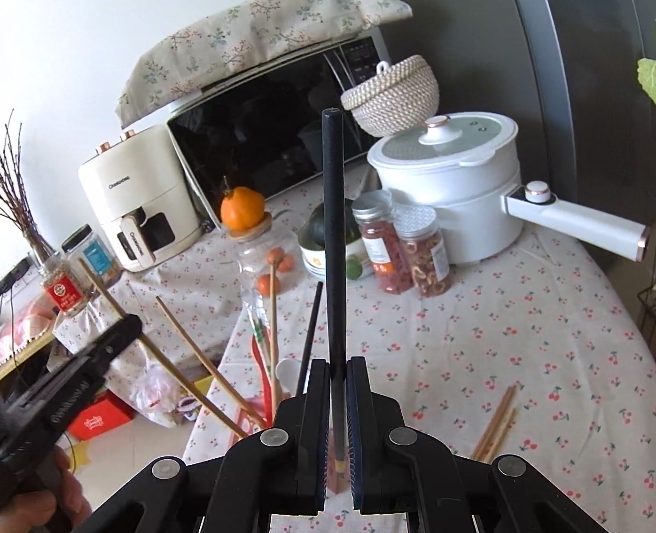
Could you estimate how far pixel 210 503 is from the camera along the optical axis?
0.180ft

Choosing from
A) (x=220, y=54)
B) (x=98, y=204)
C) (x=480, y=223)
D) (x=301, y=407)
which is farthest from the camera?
(x=98, y=204)

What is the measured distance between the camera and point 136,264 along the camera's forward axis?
0.713 meters

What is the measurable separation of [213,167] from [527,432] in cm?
66.5

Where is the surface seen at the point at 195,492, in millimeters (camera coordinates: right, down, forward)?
(-31, 52, 64)

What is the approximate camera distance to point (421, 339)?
17.00 inches

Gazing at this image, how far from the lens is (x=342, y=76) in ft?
2.038

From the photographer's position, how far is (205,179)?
2.119ft

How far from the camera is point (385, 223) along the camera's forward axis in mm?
461

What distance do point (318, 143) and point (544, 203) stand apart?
0.470 meters

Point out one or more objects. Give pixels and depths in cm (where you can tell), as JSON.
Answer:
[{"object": "long handle", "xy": [587, 224], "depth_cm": 32.6}, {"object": "black chopstick", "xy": [334, 221]}, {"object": "cherry-print tablecloth", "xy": [525, 343], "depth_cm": 36.0}]

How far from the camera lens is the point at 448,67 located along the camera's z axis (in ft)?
2.295

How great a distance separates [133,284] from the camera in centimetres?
71.6

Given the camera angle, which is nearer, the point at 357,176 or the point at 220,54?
the point at 220,54

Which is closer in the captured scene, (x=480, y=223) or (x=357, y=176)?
(x=480, y=223)

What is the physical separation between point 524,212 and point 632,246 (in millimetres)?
159

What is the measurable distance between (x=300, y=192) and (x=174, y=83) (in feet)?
1.201

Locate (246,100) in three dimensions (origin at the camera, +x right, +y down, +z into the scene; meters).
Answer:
(-0.158, -0.319, 0.604)
